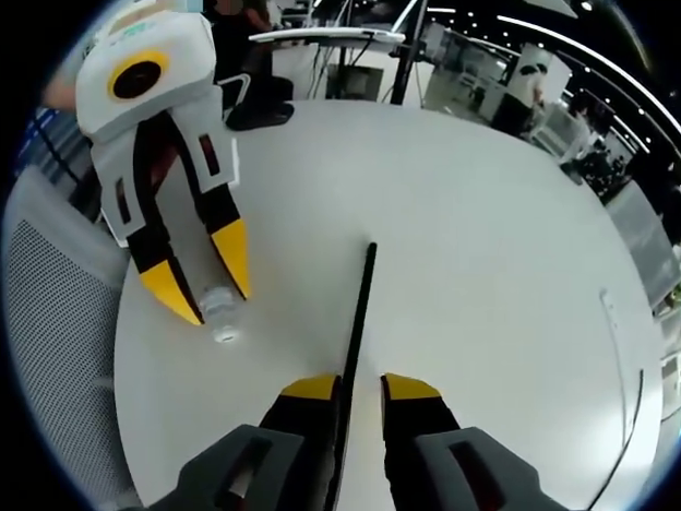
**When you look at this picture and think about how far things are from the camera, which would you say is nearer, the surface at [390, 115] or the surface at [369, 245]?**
The surface at [369, 245]

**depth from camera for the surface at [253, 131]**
27.0 centimeters

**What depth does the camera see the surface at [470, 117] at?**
257.7 centimeters

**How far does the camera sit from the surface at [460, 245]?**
18.6 centimeters

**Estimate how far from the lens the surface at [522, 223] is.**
22.1 centimeters

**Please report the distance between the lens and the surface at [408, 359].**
12.9 centimeters

